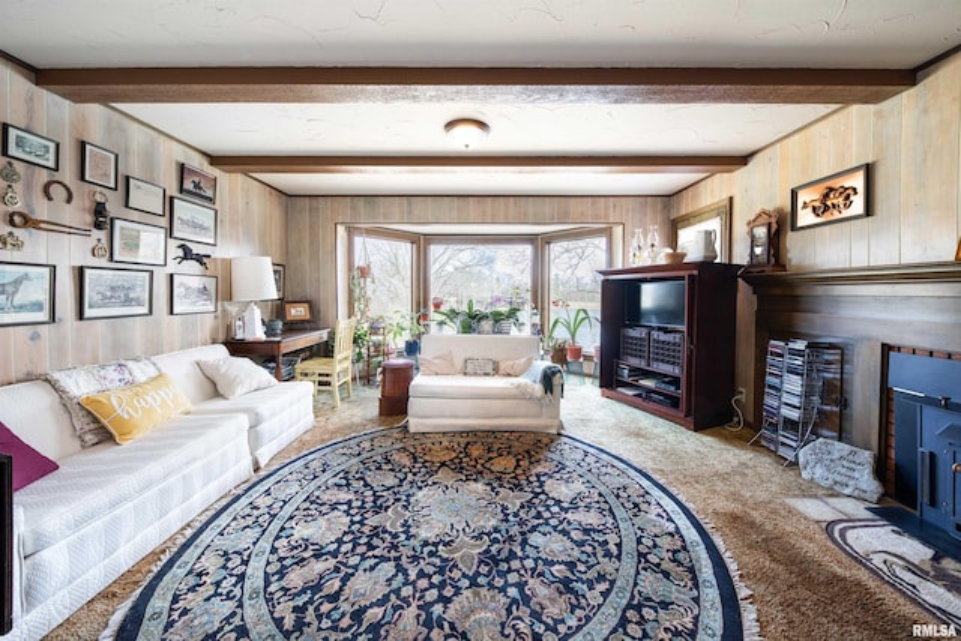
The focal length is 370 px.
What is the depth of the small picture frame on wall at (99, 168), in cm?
247.1
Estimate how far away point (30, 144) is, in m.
2.118
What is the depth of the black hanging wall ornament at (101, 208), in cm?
248.2
